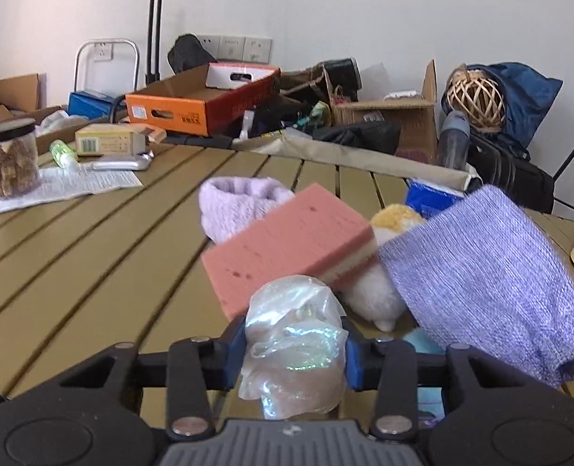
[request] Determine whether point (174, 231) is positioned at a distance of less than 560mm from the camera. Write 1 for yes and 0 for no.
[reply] 1
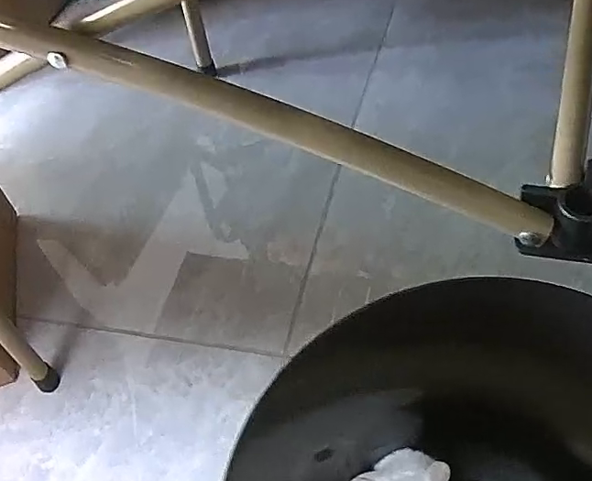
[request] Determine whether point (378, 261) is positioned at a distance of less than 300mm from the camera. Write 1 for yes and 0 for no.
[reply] 0
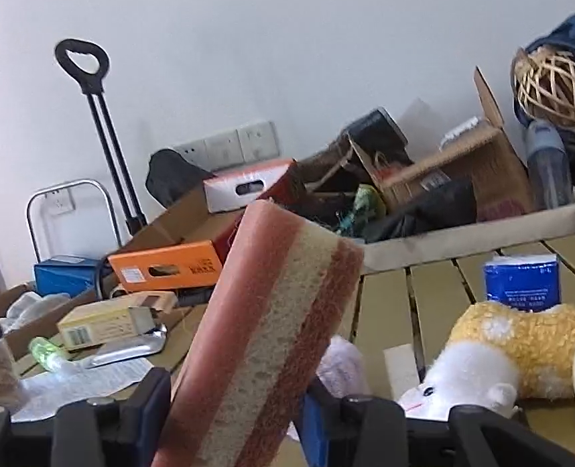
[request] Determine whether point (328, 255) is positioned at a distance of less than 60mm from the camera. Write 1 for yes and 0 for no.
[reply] 0
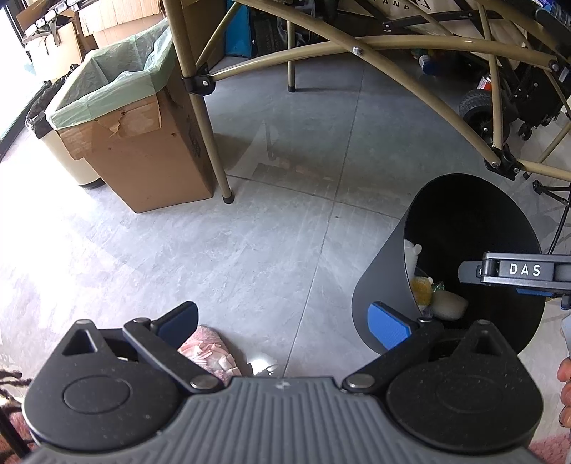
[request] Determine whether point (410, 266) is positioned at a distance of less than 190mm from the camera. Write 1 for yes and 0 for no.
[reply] 0
